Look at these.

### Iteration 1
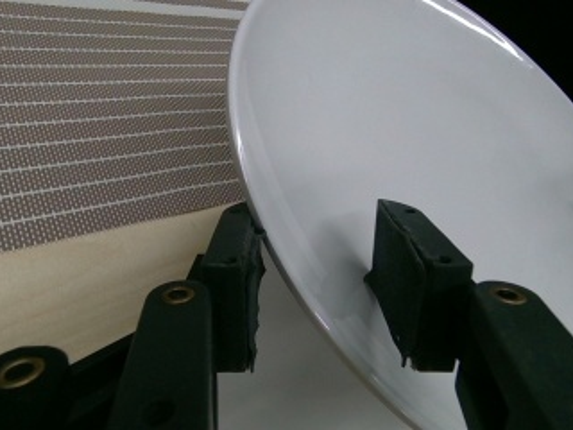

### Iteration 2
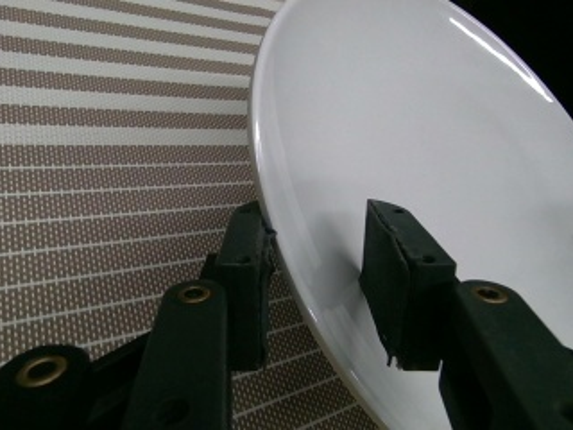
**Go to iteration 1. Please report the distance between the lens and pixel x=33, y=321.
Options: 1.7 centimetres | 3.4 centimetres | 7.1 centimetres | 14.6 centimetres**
14.6 centimetres

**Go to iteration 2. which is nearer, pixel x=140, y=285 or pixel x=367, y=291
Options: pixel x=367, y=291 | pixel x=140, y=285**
pixel x=367, y=291

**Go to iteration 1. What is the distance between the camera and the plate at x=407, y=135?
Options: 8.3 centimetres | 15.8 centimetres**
15.8 centimetres

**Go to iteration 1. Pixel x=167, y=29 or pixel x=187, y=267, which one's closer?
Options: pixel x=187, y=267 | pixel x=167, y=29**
pixel x=187, y=267

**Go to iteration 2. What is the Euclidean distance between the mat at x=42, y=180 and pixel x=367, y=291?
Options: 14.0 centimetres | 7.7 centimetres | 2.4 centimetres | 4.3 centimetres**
14.0 centimetres

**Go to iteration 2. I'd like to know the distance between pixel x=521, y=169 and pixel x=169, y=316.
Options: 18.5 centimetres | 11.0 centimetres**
18.5 centimetres

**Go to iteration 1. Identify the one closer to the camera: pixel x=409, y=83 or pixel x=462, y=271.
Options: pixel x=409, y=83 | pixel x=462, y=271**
pixel x=462, y=271

